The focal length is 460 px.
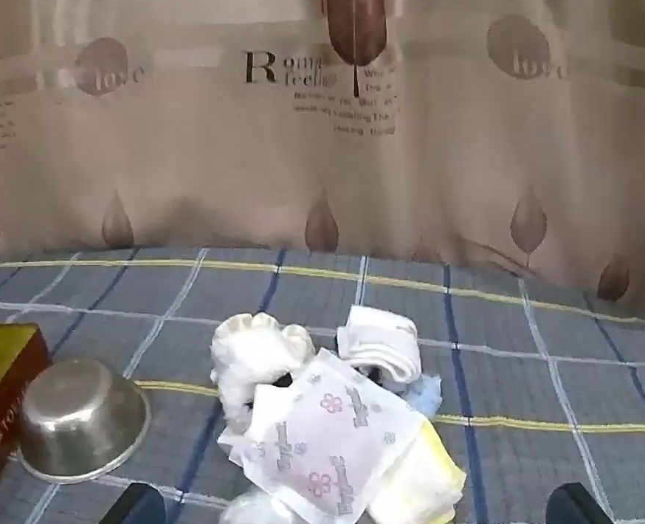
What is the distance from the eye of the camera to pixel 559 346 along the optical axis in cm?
45.5

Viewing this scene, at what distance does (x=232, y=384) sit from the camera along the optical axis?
0.979 ft

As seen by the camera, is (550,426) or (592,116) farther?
(592,116)

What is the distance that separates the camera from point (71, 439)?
0.924 feet

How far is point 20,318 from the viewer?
0.476 meters

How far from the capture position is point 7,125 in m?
0.534

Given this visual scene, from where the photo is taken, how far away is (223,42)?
499 mm

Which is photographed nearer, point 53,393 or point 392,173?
point 53,393

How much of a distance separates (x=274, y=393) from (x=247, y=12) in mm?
435

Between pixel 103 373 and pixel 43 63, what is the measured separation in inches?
17.84

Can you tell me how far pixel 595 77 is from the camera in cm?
45.5

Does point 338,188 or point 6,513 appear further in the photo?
point 338,188

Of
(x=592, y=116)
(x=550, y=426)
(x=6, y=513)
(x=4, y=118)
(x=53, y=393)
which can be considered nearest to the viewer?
(x=6, y=513)

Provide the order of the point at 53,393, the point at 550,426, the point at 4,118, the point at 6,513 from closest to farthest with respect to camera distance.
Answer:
the point at 6,513 → the point at 53,393 → the point at 550,426 → the point at 4,118

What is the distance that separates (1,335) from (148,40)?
1.258 ft

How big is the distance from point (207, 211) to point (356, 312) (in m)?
0.298

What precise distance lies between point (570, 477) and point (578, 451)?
0.110 ft

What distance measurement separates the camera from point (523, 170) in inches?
20.80

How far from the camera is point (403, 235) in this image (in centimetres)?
57.5

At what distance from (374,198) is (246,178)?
0.162 m

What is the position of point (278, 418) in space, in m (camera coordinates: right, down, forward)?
(-0.028, 0.096, 0.268)

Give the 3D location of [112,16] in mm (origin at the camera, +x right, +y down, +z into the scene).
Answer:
(-269, -330, 482)

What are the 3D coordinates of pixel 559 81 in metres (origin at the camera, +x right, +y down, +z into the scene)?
(0.274, -0.232, 0.467)
